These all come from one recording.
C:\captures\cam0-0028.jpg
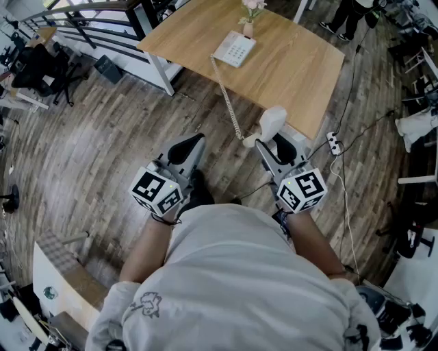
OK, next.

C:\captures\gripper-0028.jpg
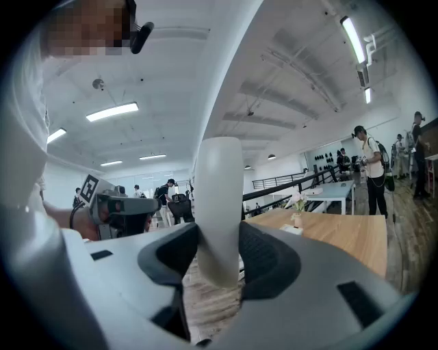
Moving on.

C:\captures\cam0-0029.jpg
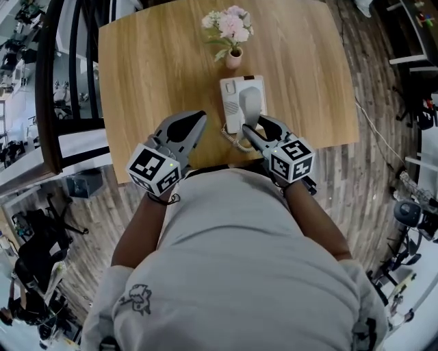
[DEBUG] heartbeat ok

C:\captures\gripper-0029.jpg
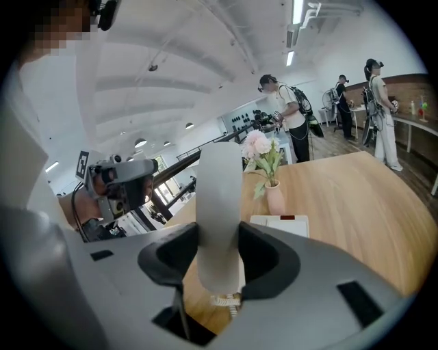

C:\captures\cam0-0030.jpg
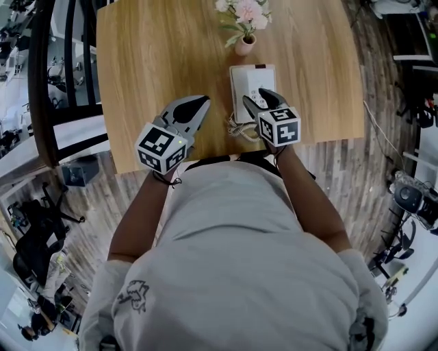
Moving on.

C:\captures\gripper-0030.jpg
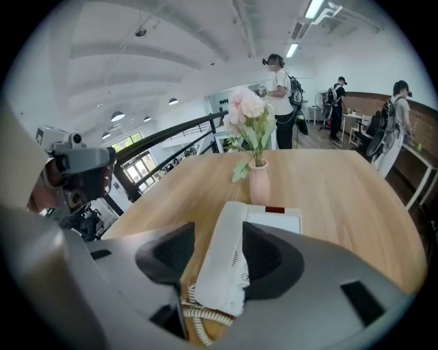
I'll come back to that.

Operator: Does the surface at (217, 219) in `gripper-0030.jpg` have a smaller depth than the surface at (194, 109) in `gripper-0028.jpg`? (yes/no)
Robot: yes
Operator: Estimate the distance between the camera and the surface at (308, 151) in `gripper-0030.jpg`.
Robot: 0.45 metres
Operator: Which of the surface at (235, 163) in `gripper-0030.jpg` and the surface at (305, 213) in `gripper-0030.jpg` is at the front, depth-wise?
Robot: the surface at (305, 213) in `gripper-0030.jpg`
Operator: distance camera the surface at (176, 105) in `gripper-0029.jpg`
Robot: 4.71 metres
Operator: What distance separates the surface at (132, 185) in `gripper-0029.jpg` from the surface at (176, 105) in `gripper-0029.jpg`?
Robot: 6.21 metres
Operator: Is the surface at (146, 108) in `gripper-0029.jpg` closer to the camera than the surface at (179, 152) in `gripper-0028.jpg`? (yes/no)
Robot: yes
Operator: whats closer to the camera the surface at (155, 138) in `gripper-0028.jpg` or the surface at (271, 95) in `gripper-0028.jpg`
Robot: the surface at (271, 95) in `gripper-0028.jpg`
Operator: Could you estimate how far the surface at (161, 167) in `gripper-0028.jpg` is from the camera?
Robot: 5.43 metres
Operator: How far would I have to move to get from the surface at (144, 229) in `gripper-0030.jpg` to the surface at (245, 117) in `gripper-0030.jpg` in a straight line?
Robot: 0.46 metres
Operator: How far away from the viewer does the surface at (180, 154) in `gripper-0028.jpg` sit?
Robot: 5.64 metres
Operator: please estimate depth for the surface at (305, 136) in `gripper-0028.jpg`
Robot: 4.84 metres
